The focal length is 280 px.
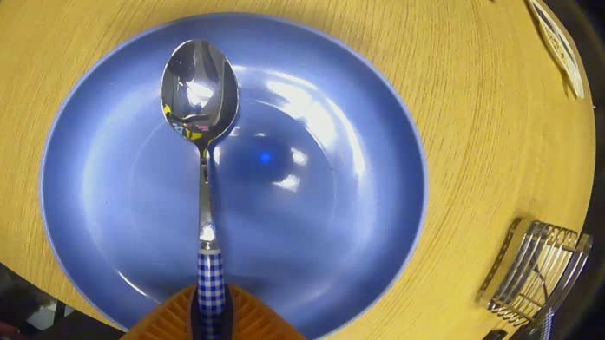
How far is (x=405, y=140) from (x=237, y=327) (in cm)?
12.9

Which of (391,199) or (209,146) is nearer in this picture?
(209,146)

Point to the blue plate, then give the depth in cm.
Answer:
(347, 245), 15.8 cm

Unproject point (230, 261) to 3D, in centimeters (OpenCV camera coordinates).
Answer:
(-3.7, 5.8, 14.6)

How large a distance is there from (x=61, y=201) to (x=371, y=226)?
0.563ft

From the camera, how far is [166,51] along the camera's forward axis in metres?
0.123

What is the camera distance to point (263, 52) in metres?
0.141

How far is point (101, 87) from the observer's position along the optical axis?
112mm

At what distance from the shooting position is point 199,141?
131 millimetres

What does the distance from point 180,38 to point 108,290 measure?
16.2 cm

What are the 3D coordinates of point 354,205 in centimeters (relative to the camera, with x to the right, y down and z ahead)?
(3.0, 2.2, 15.8)

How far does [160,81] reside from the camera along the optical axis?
5.08 inches

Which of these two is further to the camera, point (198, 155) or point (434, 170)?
point (434, 170)

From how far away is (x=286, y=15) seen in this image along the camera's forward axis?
0.156m

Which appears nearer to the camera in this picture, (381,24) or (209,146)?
(209,146)

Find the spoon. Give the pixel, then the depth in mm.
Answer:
[200,107], 128 mm

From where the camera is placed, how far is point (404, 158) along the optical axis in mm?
151

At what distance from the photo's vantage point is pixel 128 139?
13.0cm

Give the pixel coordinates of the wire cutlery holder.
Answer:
(542,271)

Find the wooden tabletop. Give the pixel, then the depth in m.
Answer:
(69, 28), 0.125 m

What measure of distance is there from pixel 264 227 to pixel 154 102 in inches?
3.85
